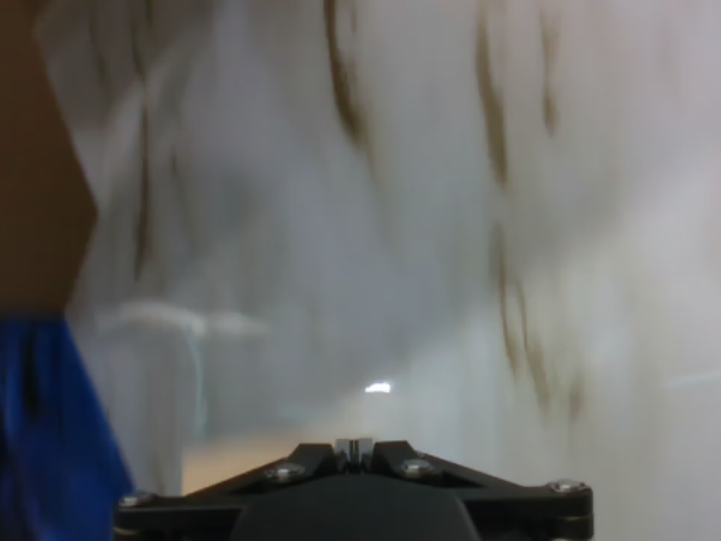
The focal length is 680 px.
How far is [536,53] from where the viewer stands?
0.277 meters

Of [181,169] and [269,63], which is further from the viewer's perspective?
[181,169]

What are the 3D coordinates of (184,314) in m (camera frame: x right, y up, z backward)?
(-0.095, -0.024, -0.368)

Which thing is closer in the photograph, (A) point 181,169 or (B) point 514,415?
(B) point 514,415

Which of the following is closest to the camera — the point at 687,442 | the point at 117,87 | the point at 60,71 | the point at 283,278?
the point at 687,442

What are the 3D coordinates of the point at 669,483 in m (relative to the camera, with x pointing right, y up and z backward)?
(0.109, -0.075, -0.241)

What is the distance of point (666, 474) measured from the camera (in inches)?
9.51

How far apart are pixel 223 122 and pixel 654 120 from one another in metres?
0.216

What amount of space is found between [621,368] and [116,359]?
27.5cm

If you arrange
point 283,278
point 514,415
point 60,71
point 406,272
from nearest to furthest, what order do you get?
point 514,415, point 406,272, point 283,278, point 60,71

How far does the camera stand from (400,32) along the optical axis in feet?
1.021

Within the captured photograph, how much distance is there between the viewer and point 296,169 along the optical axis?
1.103ft

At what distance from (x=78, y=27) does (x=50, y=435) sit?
9.86 inches

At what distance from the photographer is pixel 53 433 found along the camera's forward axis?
37.7 cm

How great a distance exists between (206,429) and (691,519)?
22.7cm

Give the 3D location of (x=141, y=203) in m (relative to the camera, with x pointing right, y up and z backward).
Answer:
(-0.126, 0.038, -0.391)

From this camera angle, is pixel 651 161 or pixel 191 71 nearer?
pixel 651 161

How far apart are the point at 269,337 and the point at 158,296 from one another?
8.1cm

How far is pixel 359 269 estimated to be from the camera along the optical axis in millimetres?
313

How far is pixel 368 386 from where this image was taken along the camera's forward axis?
306 mm

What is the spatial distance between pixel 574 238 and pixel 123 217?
260 mm

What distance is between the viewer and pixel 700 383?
0.238 m

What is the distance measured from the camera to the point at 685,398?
0.240m
